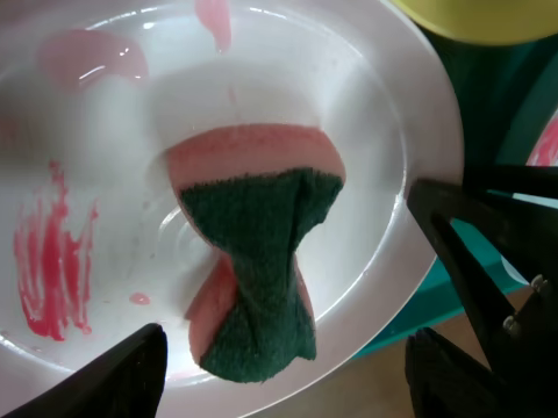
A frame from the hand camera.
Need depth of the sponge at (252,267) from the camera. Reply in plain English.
The depth is 0.113m.
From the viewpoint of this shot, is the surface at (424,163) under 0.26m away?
yes
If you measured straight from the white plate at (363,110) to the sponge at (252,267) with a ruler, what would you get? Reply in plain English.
They're about 0.067m apart.
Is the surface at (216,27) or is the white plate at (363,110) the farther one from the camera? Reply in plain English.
The white plate at (363,110) is further.
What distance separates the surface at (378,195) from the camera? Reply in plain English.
Close to 0.159m.
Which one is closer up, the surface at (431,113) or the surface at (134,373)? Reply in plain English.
The surface at (134,373) is nearer.
